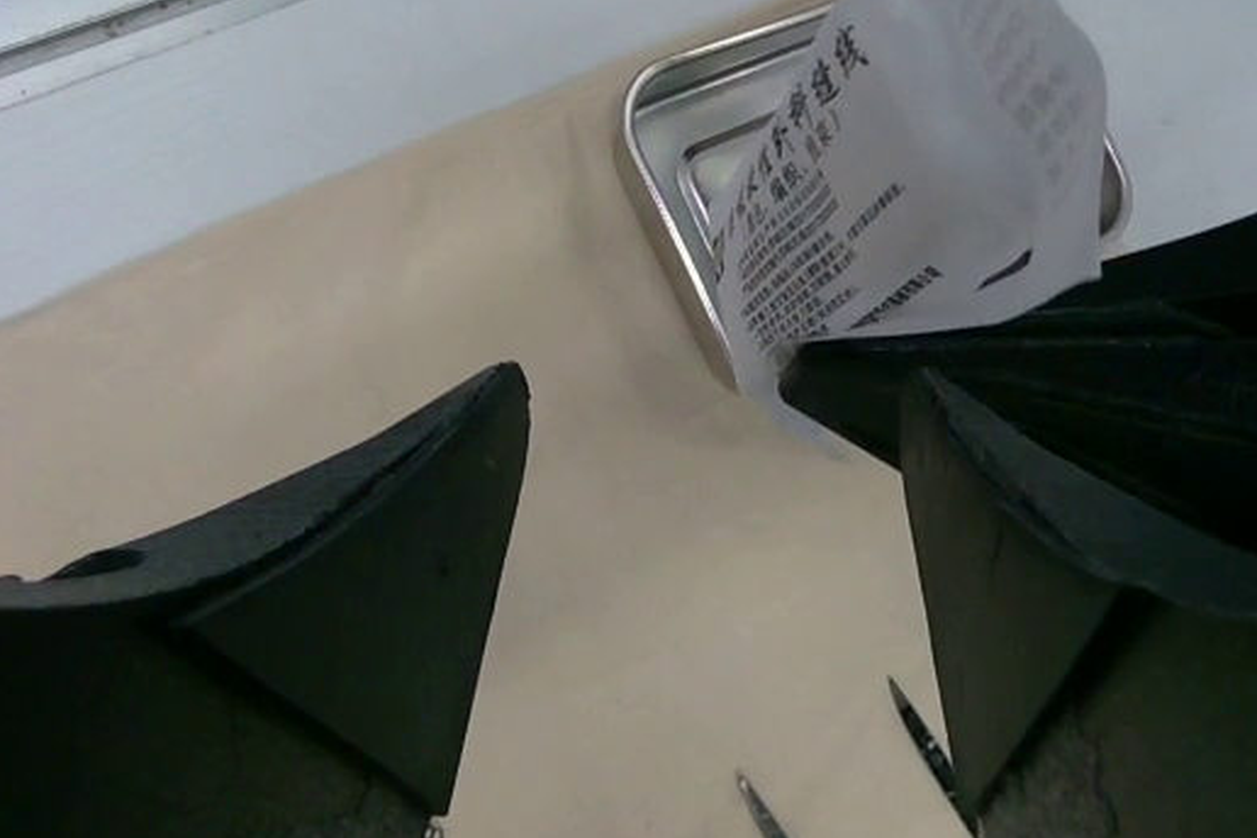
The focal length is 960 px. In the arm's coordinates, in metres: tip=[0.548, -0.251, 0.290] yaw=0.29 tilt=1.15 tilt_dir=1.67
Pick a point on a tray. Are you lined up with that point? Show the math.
Tray: at (663, 181)
Where the gripper would land, going straight down: (492, 450)
Error right in the picture ~ 0.066 m
Error up in the picture ~ 0.121 m
Picture right, in the arm's axes = (cos(yaw), sin(yaw)) = (cos(0.29), sin(0.29)) = (0.958, 0.286)
Picture up, in the arm's axes = (-sin(yaw), cos(yaw)) = (-0.286, 0.958)
Move = error right * picture right + error up * picture up = 0.066 * (0.958, 0.286) + 0.121 * (-0.286, 0.958) = (0.029, 0.135) m
New position = tip + move = (0.548, -0.251) + (0.029, 0.135) = (0.577, -0.116) m
Length of the move = sqrt(0.029**2 + 0.135**2) = 0.138 m
Lined up (within 0.02 m)? 0.138 >= 0.02, so no
